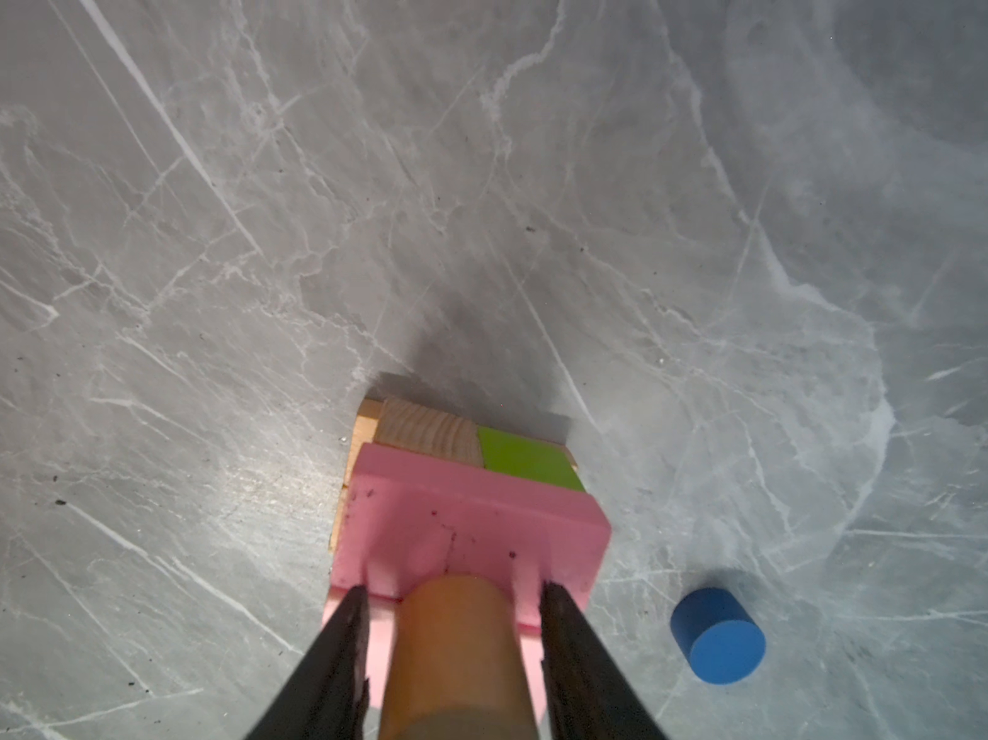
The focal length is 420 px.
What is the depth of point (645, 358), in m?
0.15
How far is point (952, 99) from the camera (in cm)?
13.1
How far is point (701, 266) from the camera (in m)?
0.14
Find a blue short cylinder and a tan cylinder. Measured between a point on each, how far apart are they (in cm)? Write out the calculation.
Blue short cylinder: at (720, 638), depth ≈ 16.2 cm
Tan cylinder: at (455, 701), depth ≈ 6.9 cm
Gap across the image ≈ 11.1 cm
Depth gap = 16.2 - 6.9 = 9.3 cm
Straight-line distance = sqrt(gap across the image^2 + depth gap^2) = sqrt(11.1^2 + 9.3^2) = 14.5 cm
